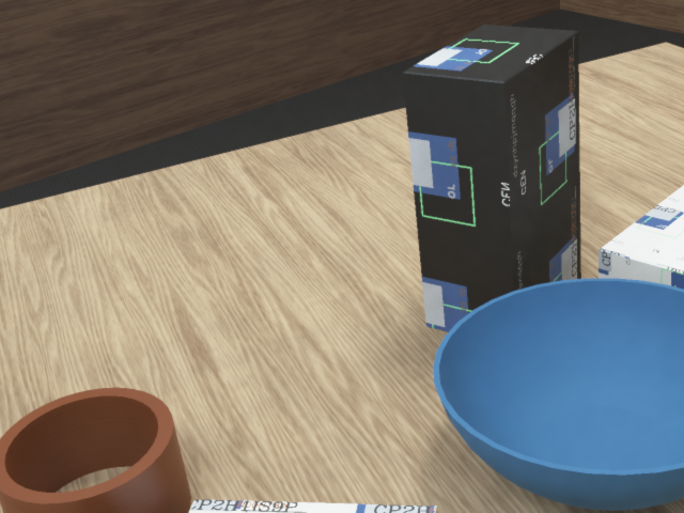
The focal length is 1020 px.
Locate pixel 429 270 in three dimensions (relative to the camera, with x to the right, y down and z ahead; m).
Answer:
(0.054, 0.009, 0.633)

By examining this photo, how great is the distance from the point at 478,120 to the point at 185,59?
2.452 m

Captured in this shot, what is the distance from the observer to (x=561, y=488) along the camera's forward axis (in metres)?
0.449

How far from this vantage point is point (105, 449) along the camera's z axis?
561 mm

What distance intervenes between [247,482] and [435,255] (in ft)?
0.594

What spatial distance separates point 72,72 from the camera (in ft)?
8.975

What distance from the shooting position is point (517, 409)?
554mm

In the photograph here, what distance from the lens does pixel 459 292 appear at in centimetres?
62.7

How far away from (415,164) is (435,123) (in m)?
0.032

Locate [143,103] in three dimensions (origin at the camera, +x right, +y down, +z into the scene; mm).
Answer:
(-558, -432, 2881)

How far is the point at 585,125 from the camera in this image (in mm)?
926

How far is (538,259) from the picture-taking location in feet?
2.039

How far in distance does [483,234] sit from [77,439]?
25.5 cm

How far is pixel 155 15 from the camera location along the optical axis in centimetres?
281.4

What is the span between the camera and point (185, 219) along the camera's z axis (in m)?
0.848

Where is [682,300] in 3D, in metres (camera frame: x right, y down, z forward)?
(0.185, 0.024, 0.552)

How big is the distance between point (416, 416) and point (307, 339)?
113 millimetres
